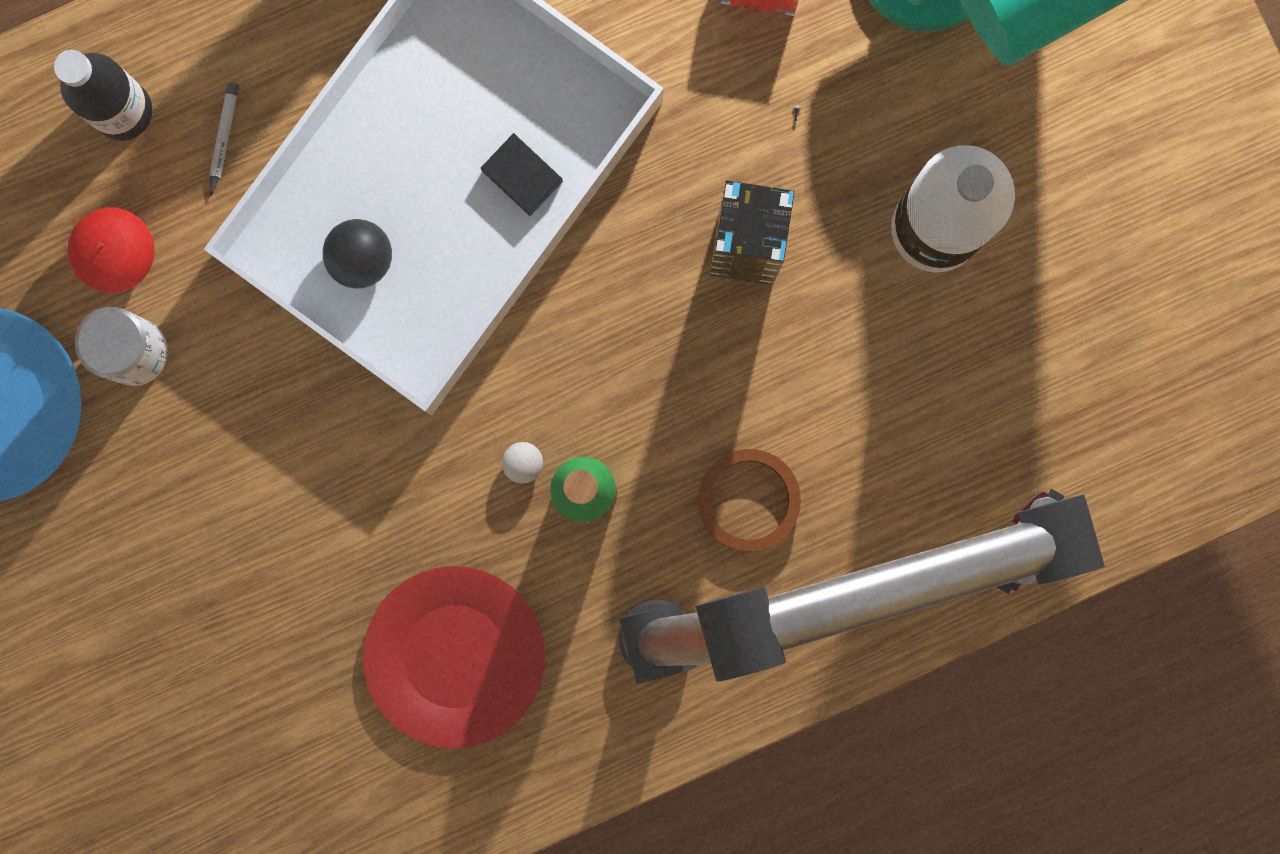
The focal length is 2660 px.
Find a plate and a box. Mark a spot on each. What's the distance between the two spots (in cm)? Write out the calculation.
Plate: at (453, 657), depth ≈ 256.3 cm
Box: at (521, 174), depth ≈ 256.1 cm
Gap across the image ≈ 47.0 cm
Depth gap = 256.3 - 256.1 = 0.2 cm
Straight-line distance = √(gap across the image² + depth gap²) = √(47.0² + 0.2²) = 47.0 cm
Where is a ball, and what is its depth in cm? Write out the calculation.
Location: (357, 253)
Edges: (332, 229), (381, 278)
Size in the image = √((381 - 332)² + (278 - 229)²) = 69 px
Physical size ≈ 6.5 cm
Depth = focal length × physical size / size in the image = 2660 × 6.5 / 69 = 250.6 cm
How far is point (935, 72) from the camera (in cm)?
259.4
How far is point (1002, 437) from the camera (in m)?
2.577
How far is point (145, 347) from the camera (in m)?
2.464
